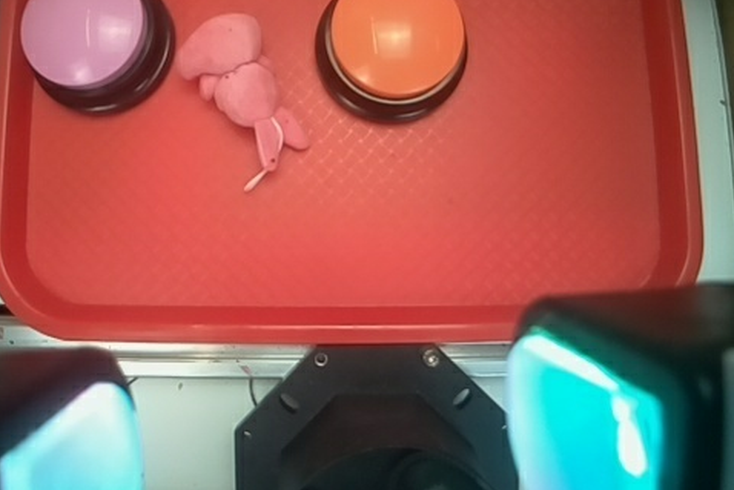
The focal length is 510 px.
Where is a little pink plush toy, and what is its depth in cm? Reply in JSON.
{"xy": [240, 94], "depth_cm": 26.3}
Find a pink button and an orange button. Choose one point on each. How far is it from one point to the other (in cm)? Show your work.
Pink button: at (88, 28), depth ≈ 26.5 cm
Orange button: at (395, 39), depth ≈ 26.6 cm
Offset in the image plane ≈ 16.4 cm
Depth offset = 26.6 - 26.5 = 0.1 cm
Distance = √(offset in the image plane² + depth offset²) = √(16.4² + 0.1²) = 16.4 cm
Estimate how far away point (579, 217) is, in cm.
28.9
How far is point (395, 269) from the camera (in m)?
0.286
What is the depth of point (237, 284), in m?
0.284
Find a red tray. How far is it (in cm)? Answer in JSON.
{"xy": [355, 266], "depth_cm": 28.6}
